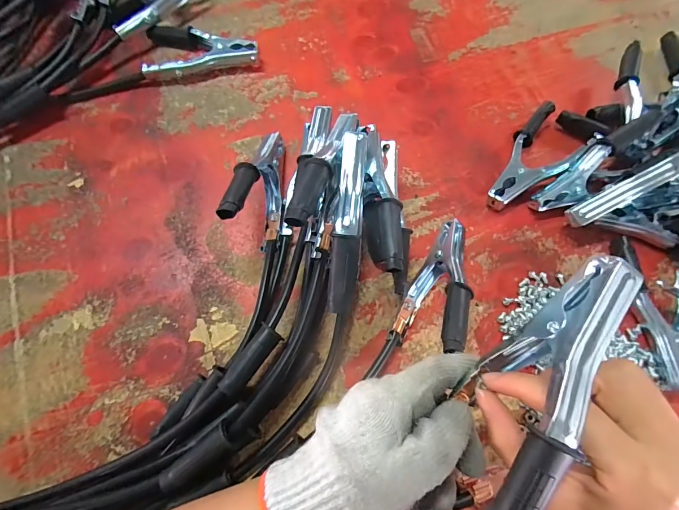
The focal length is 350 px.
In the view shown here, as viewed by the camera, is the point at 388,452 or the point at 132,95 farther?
the point at 132,95

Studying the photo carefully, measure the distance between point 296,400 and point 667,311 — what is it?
14.96 inches

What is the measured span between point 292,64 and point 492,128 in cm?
26.5

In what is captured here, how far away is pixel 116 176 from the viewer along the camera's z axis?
0.383 m

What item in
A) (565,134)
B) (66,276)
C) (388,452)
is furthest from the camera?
(565,134)

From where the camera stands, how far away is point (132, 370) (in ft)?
1.036

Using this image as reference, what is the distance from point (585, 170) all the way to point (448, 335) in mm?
245

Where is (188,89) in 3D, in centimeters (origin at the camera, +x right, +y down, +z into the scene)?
(-18.7, -20.6, 43.1)

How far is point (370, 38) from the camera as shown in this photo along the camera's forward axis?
471 millimetres

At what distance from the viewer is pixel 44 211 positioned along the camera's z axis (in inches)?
14.41

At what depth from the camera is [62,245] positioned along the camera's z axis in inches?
13.95

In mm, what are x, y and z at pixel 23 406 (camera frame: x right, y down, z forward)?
(-276, 132, 302)

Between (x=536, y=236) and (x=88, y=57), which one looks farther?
(x=88, y=57)

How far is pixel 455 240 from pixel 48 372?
392 mm

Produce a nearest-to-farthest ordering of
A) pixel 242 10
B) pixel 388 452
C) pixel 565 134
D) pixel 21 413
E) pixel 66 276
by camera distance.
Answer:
pixel 388 452, pixel 21 413, pixel 66 276, pixel 565 134, pixel 242 10

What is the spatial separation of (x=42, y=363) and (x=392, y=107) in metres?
0.453

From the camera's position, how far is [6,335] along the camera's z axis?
315 mm

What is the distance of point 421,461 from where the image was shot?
0.599ft

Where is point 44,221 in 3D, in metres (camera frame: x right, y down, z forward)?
(-0.309, -0.035, 0.362)

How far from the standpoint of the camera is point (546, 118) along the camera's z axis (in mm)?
426

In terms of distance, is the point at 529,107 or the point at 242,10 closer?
the point at 529,107

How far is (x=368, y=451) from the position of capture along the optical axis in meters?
0.185

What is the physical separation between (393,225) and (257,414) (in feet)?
0.617
